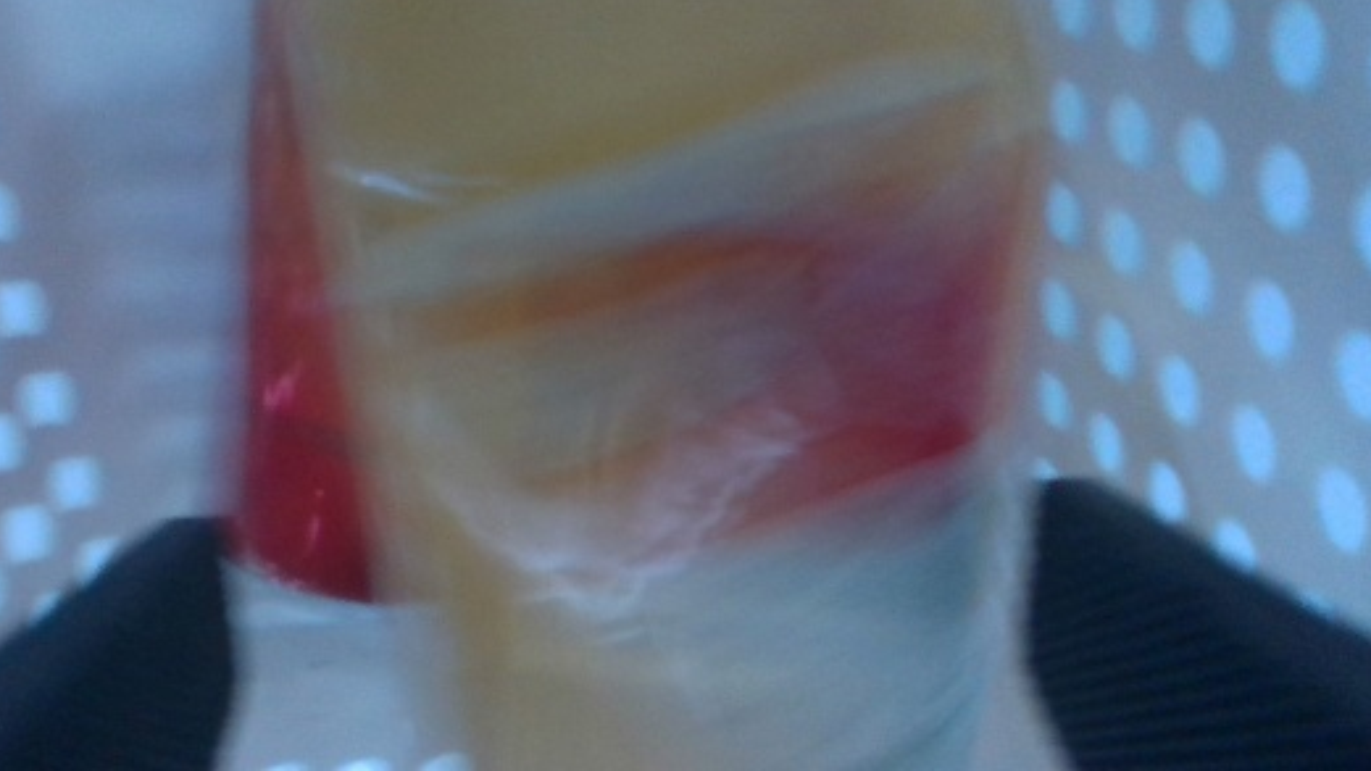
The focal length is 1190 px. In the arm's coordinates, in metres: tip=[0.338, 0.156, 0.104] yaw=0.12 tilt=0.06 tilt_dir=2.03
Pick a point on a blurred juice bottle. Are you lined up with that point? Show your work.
Blurred juice bottle: at (653, 274)
Where the gripper would land: (611, 261)
Offset right in the image ≈ 0.009 m
Offset up in the image ≈ -0.003 m
Image right, in the arm's axes = (cos(yaw), sin(yaw)) = (cos(0.12), sin(0.12)) = (0.993, 0.120)
Image up, in the arm's axes = (-sin(yaw), cos(yaw)) = (-0.120, 0.993)
Move = offset right × image right + offset up × image up = 0.009 × (0.993, 0.120) + (-0.003) × (-0.120, 0.993) = (0.009, -0.002) m
Target = tip + move = (0.338, 0.156) + (0.009, -0.002) = (0.347, 0.154) m
Distance to move = √(0.009² + (-0.002)²) = 0.009 m
Lined up (within 0.02 m)? 0.009 < 0.02, so yes
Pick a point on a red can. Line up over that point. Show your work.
Red can: at (303, 403)
Where the gripper would land: (611, 261)
Offset right in the image ≈ -0.058 m
Offset up in the image ≈ -0.022 m
Image right, in the arm's axes = (cos(yaw), sin(yaw)) = (cos(0.12), sin(0.12)) = (0.993, 0.120)
Image up, in the arm's axes = (-sin(yaw), cos(yaw)) = (-0.120, 0.993)
Move = offset right × image right + offset up × image up = -0.058 × (0.993, 0.120) + (-0.022) × (-0.120, 0.993) = (-0.055, -0.029) m
Target = tip + move = (0.338, 0.156) + (-0.055, -0.029) = (0.283, 0.127) m
Distance to move = √((-0.055)² + (-0.029)²) = 0.062 m
Already lined up (within 0.02 m)? 0.062 ≥ 0.02, so no
